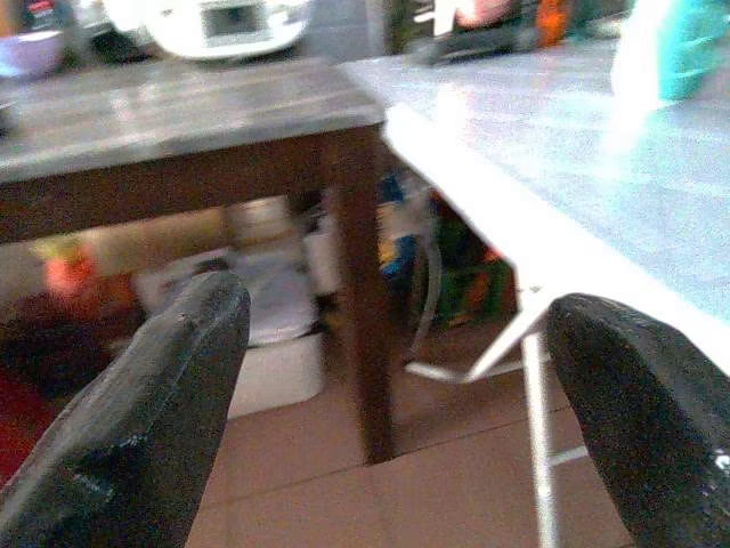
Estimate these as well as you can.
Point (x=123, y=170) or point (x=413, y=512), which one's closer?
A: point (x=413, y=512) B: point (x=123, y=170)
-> B
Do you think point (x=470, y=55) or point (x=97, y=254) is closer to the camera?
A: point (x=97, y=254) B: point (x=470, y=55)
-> B
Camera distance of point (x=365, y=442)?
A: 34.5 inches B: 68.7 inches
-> A
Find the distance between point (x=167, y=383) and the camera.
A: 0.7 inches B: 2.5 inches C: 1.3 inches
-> B
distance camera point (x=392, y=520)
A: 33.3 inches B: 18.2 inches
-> A
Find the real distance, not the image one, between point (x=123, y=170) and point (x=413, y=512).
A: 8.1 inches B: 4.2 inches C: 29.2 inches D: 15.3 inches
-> C
